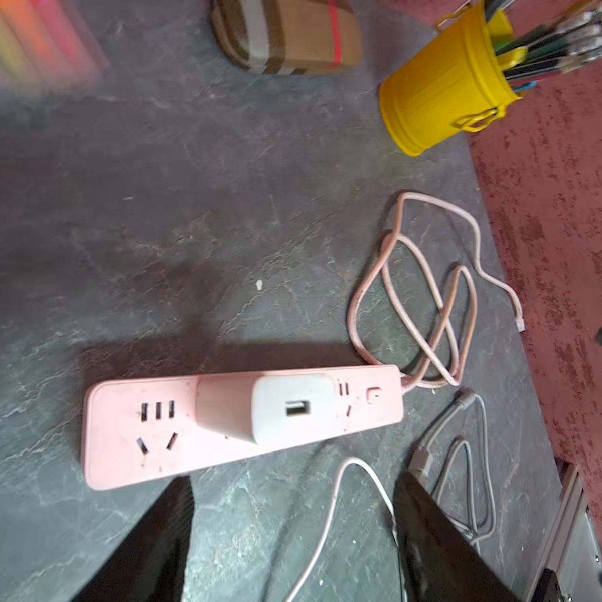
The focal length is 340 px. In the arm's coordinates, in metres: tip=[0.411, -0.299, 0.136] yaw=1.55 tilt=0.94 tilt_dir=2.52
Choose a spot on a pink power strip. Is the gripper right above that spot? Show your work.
Pink power strip: pixel (143, 437)
Where the gripper would land: (176, 448)
Error right in the image ≈ -0.016 m
Error up in the image ≈ 0.007 m
Image right, in the arm's axes = (cos(yaw), sin(yaw)) = (cos(1.55), sin(1.55)) = (0.021, 1.000)
Image up, in the arm's axes = (-sin(yaw), cos(yaw)) = (-1.000, 0.021)
Move = error right × image right + error up × image up = -0.016 × (0.021, 1.000) + 0.007 × (-1.000, 0.021) = (-0.007, -0.016) m
Target = tip + move = (0.411, -0.299) + (-0.007, -0.016) = (0.404, -0.315) m
Distance to move = √((-0.007)² + (-0.016)²) = 0.017 m
Lined up (within 0.02 m)? 0.017 < 0.02, so yes
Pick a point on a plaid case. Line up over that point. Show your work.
Plaid case: pixel (277, 36)
Where the gripper would land: (176, 448)
Error right in the image ≈ 0.049 m
Error up in the image ≈ 0.270 m
Image right, in the arm's axes = (cos(yaw), sin(yaw)) = (cos(1.55), sin(1.55)) = (0.021, 1.000)
Image up, in the arm's axes = (-sin(yaw), cos(yaw)) = (-1.000, 0.021)
Move = error right × image right + error up × image up = 0.049 × (0.021, 1.000) + 0.270 × (-1.000, 0.021) = (-0.269, 0.055) m
Target = tip + move = (0.411, -0.299) + (-0.269, 0.055) = (0.142, -0.244) m
Distance to move = √((-0.269)² + 0.055²) = 0.275 m
Lined up to begin with (within 0.02 m)? 0.275 ≥ 0.02, so no
